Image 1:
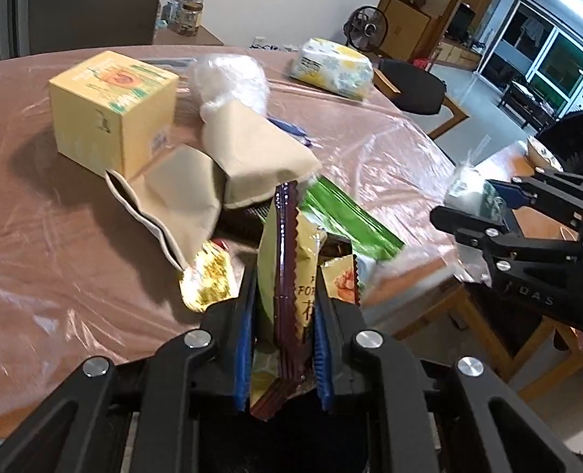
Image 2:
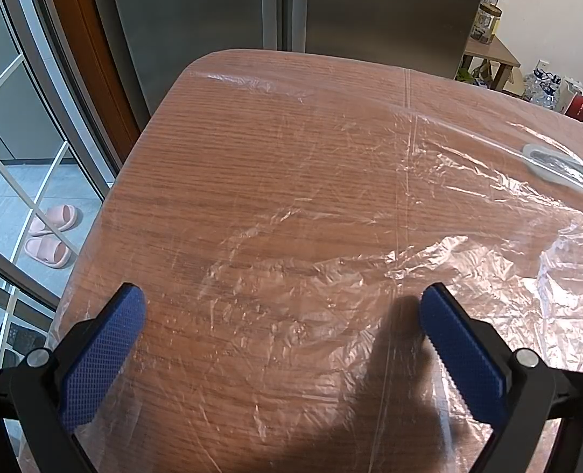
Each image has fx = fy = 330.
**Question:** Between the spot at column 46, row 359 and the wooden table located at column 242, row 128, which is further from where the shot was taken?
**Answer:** The wooden table located at column 242, row 128

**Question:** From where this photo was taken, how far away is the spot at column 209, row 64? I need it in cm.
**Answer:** 18.4 cm

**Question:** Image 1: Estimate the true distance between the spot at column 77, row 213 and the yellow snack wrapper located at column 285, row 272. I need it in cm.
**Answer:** 20.2 cm

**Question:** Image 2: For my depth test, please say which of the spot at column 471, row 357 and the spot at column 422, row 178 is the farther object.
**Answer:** The spot at column 422, row 178

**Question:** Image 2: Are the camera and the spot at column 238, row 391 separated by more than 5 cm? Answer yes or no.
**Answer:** Yes

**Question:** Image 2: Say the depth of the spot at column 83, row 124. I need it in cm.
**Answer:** 81.9 cm

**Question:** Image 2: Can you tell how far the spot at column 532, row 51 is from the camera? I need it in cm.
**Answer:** 123.9 cm

